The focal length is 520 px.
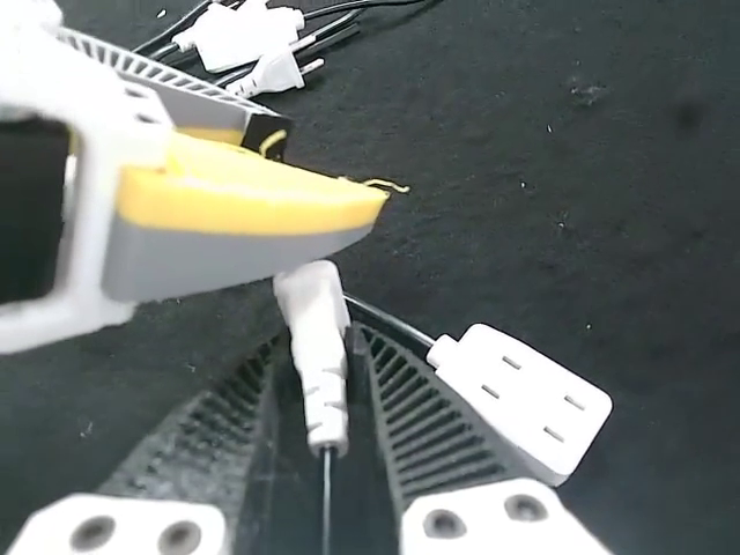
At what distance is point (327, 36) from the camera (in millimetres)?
297

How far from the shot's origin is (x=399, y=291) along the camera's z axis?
8.09 inches

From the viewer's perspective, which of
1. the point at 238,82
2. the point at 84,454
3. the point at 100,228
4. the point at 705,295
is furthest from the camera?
the point at 238,82

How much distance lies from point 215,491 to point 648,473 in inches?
5.63

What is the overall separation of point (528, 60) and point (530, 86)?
2.2 centimetres

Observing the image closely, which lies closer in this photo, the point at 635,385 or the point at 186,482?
the point at 186,482

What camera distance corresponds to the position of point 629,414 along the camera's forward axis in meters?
0.175

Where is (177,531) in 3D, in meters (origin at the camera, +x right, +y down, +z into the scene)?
(-0.025, 0.035, 0.071)

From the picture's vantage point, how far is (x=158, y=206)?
75 mm

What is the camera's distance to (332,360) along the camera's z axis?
11.5 cm

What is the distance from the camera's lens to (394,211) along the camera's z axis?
0.229 m

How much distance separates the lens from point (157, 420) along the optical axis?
0.597 ft

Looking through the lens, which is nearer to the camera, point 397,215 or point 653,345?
point 653,345

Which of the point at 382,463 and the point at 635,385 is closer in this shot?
the point at 382,463

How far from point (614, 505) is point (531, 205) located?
0.393 ft

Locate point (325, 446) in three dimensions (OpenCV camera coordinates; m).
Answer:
(-0.008, 0.036, 0.106)

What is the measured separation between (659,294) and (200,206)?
0.182 meters

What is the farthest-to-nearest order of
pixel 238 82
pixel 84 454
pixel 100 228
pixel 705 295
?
1. pixel 238 82
2. pixel 705 295
3. pixel 84 454
4. pixel 100 228

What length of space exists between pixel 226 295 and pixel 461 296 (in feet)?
0.305

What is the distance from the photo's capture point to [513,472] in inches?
3.25

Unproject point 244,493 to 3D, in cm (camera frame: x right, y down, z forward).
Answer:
(-1.8, 3.4, 7.9)

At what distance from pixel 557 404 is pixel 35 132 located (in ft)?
0.490

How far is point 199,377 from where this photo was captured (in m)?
0.190
